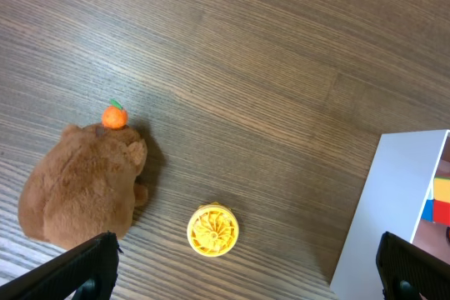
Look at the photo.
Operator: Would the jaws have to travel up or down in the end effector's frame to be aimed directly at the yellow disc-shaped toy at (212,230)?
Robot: down
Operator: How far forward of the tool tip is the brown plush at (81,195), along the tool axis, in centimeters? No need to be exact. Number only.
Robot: 9
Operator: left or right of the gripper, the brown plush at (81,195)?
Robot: left
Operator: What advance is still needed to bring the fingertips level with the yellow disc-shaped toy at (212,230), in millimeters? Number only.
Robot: 133
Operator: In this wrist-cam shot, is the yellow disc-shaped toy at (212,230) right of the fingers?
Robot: no
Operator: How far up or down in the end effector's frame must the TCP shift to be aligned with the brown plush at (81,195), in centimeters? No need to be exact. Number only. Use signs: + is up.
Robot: -4
